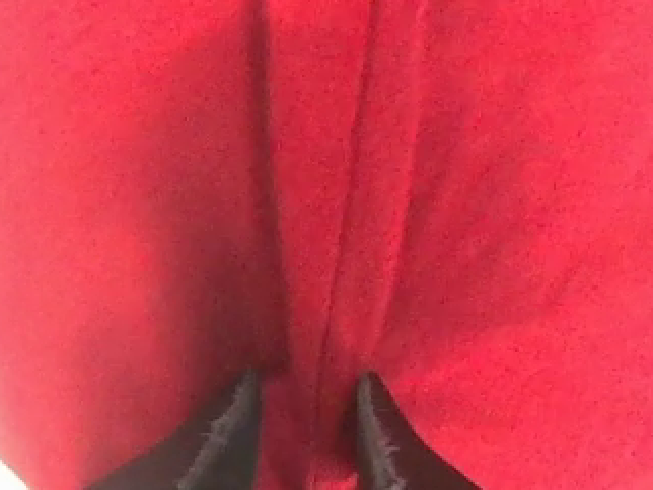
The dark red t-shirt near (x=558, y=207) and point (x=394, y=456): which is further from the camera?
dark red t-shirt near (x=558, y=207)
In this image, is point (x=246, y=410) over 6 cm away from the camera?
Yes
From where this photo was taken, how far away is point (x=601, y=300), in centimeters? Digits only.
15.2
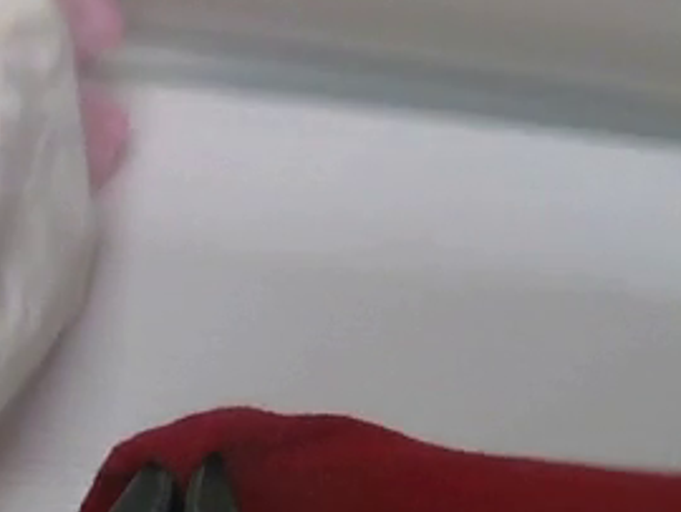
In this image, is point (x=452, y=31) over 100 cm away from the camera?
No
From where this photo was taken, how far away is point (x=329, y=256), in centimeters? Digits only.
55.2
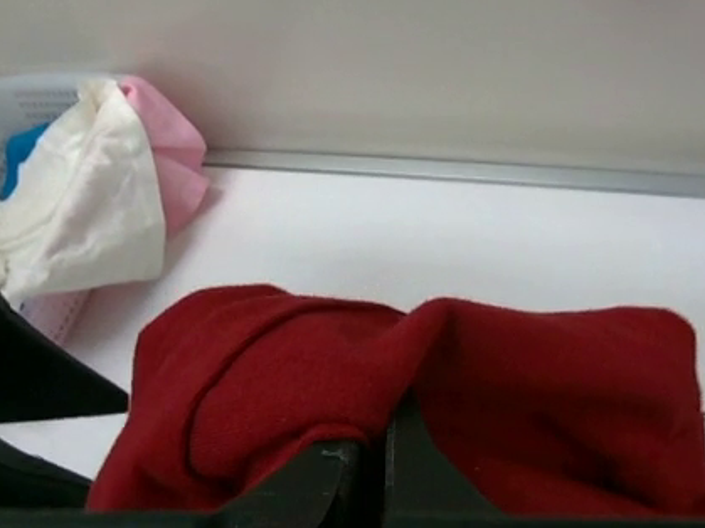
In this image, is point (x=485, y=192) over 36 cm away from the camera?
Yes
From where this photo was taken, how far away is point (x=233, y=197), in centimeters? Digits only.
75.6
